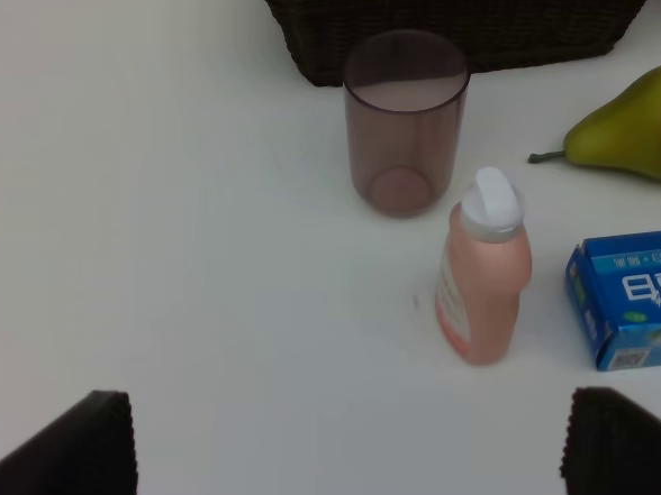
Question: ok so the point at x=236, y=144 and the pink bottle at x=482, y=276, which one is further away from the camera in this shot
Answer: the point at x=236, y=144

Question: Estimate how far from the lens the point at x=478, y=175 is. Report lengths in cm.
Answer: approximately 25.6 centimeters

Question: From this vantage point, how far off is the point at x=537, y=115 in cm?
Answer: approximately 39.7 centimeters

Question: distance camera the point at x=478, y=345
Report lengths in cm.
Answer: approximately 29.3 centimeters

